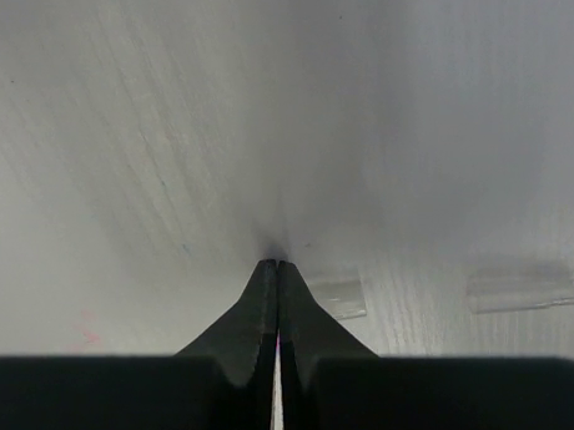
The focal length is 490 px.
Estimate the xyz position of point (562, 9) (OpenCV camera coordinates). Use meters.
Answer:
(0.064, -0.048, 0.112)

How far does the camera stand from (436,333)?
0.546 feet

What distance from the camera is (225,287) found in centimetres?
15.5

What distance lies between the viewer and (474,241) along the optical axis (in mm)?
146

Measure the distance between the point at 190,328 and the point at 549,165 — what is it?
0.12 metres

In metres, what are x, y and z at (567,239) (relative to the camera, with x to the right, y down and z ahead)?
(0.084, 0.007, 0.146)

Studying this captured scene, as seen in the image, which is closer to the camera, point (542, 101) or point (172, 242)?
point (542, 101)

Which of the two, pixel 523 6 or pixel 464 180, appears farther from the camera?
pixel 464 180

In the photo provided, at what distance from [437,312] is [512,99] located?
0.238 feet

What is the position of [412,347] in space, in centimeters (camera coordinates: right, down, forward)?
(4.3, 4.6, 17.0)

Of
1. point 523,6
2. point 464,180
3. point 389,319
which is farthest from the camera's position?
point 389,319

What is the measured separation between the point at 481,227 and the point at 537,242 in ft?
0.06

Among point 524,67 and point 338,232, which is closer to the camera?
point 524,67

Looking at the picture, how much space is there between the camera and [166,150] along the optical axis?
13.1 cm

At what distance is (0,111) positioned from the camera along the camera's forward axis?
0.408ft

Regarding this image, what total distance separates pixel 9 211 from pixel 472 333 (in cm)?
15.2

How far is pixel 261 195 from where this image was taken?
0.451ft

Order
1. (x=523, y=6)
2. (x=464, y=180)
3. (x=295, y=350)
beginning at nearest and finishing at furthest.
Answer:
(x=295, y=350)
(x=523, y=6)
(x=464, y=180)

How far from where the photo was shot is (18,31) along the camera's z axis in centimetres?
11.4

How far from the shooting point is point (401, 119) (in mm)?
126

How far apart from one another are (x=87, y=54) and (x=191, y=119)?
2.9 cm

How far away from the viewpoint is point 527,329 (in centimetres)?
16.6

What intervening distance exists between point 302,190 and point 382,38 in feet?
0.15
